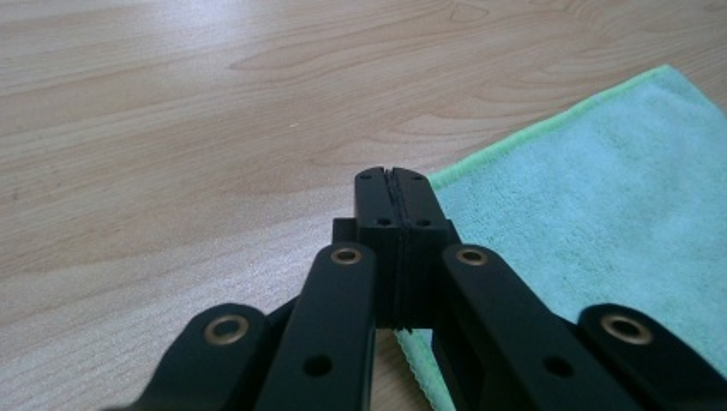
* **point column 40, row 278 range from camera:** 105 millimetres.
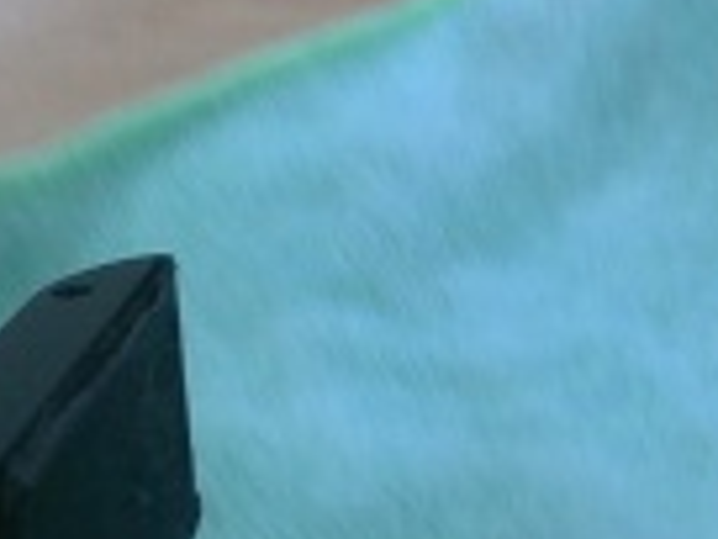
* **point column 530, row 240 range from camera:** 231 millimetres.
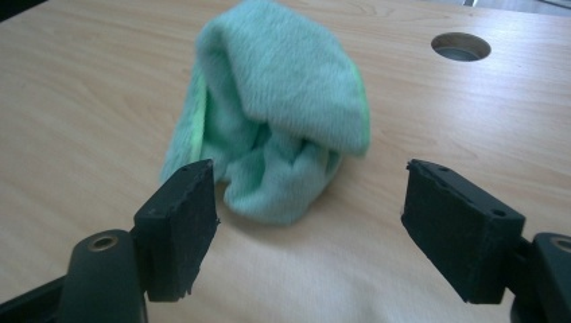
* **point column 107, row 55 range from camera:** 313 millimetres.
